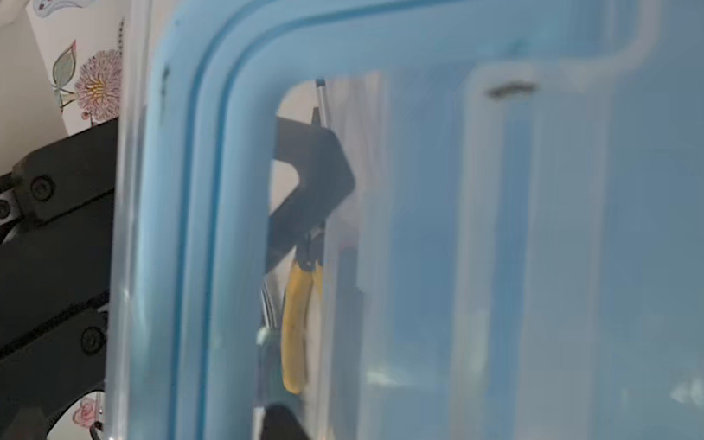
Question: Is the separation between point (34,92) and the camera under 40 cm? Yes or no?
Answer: Yes.

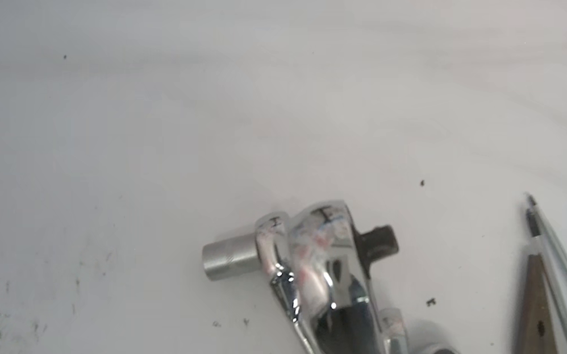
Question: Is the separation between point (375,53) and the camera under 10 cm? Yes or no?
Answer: No.

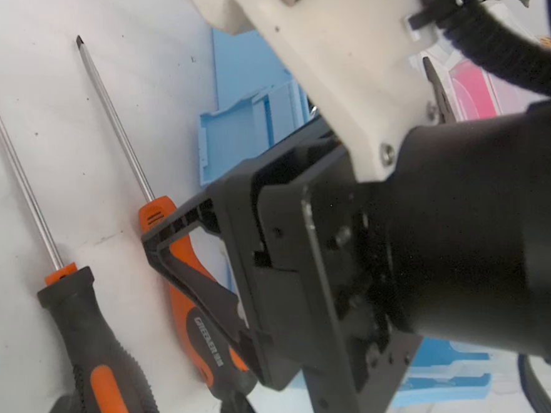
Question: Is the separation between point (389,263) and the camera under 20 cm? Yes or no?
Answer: Yes.

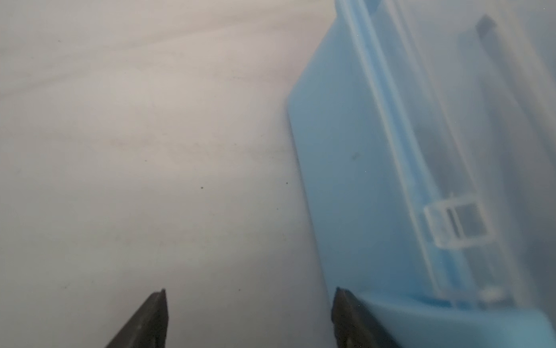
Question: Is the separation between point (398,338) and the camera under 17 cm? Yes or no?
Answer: Yes.

